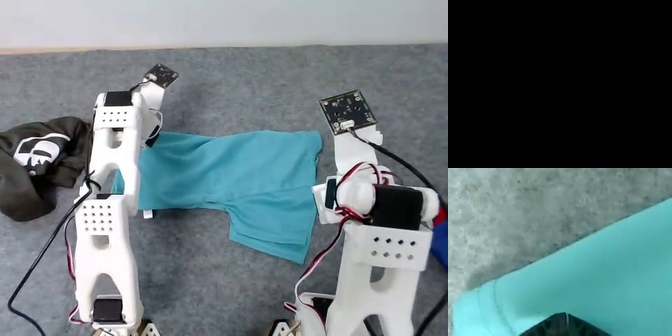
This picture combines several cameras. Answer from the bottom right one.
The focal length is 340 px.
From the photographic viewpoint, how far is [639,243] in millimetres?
117

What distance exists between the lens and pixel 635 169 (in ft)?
0.392

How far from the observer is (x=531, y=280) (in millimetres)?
126

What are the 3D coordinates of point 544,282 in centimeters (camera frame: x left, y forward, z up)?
(0.5, 12.5, -1.1)

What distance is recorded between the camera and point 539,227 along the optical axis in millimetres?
130

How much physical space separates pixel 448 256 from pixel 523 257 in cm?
3.0

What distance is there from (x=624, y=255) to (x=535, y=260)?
3.5cm

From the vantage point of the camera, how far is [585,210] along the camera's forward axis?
12.6cm

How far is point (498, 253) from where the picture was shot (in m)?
0.135

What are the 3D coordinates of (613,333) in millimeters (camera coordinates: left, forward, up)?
(-20, 125, -30)

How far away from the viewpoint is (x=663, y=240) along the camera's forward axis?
0.116 metres

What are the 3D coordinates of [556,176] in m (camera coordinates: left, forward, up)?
(0.001, 0.125, 0.027)

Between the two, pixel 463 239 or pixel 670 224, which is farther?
pixel 463 239

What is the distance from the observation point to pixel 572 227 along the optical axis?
0.128 m

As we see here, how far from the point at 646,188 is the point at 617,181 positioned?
0.011 m

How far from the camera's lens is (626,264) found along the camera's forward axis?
119 mm

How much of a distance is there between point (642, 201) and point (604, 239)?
19 millimetres

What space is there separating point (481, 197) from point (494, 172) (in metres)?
0.010
